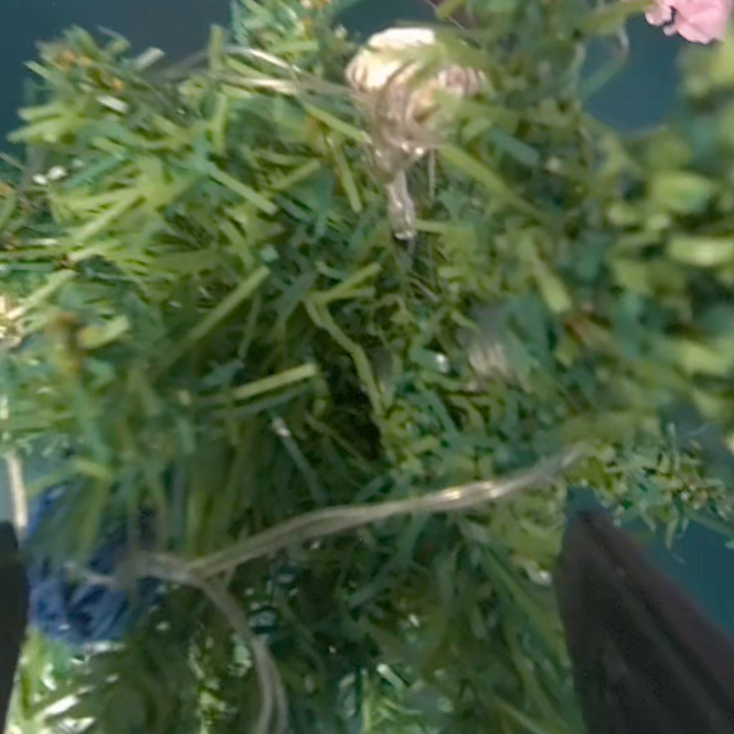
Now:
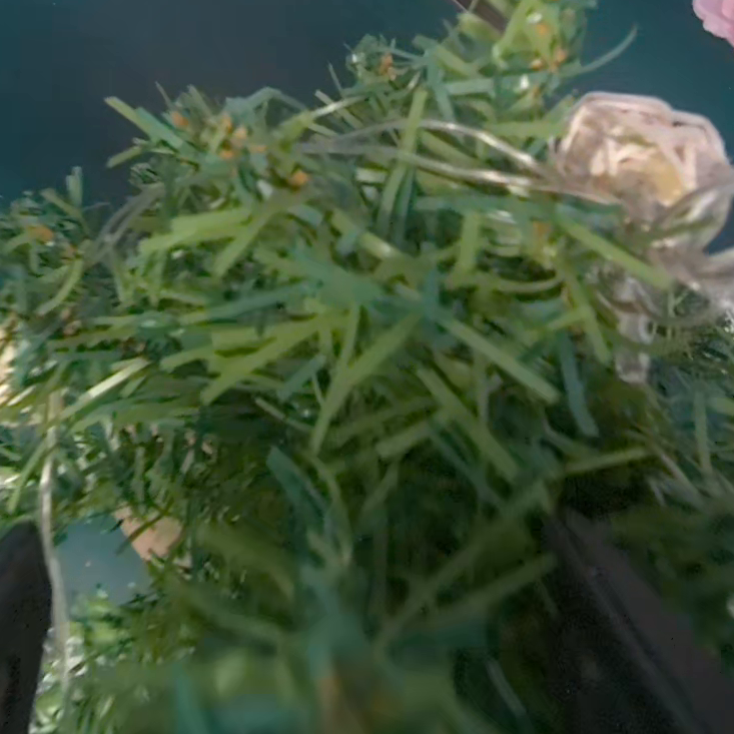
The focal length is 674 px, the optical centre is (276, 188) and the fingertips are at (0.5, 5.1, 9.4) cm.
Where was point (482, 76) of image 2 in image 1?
[269, 14]
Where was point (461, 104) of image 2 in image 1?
[255, 35]
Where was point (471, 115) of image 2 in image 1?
[262, 42]
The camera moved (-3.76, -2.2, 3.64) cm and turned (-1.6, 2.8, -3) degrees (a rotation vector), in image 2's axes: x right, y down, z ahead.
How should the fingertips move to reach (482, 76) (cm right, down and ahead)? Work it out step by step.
Match in image 1: (269, 14)
Lens distortion: small
Corrected for the turn = (269, 14) rotated by (1.6, -2.8, 3) degrees = (246, -7)
Parallax in x = 246 − 482 = -236 px
Pixels from centre = 246 − 276 = -30 px
Depth = (focal length × move right − pixels from centre × move ahead) / parallax = (674 × (-3.76) − (-30) × 3.64) / (-236) = (-2534.24 − (-109.2)) / (-236) = -2425.04 / (-236) = 10.3 cm
Right of the camera = (x − centre x) × depth / focal length = (482 − 276) × 10.3 / 674 = 3.1 cm
Down from the camera = (y − centre y) × depth / focal length = (76 − 188) × 10.3 / 674 = -1.7 cm
Offset = (right, down, depth) − fingertips = (3.1, -1.7, 10.3) − (0.5, 5.1, 9.4) = (2.6, -6.8, 0.9) cm
Between the fingers? no
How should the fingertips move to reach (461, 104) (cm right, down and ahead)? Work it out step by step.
Match in image 1: (255, 35)
Lens distortion: small
Corrected for the turn = (255, 35) rotated by (1.6, -2.8, 3) degrees = (230, 13)
Parallax in x = 230 − 461 = -231 px
Pixels from centre = 230 − 276 = -46 px
Depth = (focal length × move right − pixels from centre × move ahead) / parallax = (674 × (-3.76) − (-46) × 3.64) / (-231) = (-2534.24 − (-167.44)) / (-231) = -2366.8 / (-231) = 10.2 cm
Right of the camera = (x − centre x) × depth / focal length = (461 − 276) × 10.2 / 674 = 2.8 cm
Down from the camera = (y − centre y) × depth / focal length = (104 − 188) × 10.2 / 674 = -1.3 cm
Offset = (right, down, depth) − fingertips = (2.8, -1.3, 10.2) − (0.5, 5.1, 9.4) = (2.3, -6.4, 0.8) cm
Between the fingers? no
